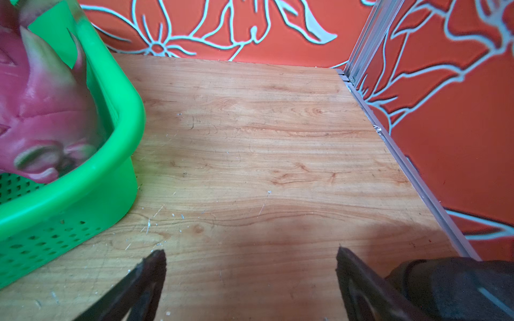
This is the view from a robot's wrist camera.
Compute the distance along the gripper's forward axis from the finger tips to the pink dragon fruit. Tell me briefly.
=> Estimated 7.4 centimeters.
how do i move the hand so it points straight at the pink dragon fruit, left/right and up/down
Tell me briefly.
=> About 16.5 centimeters left and 3.6 centimeters up.
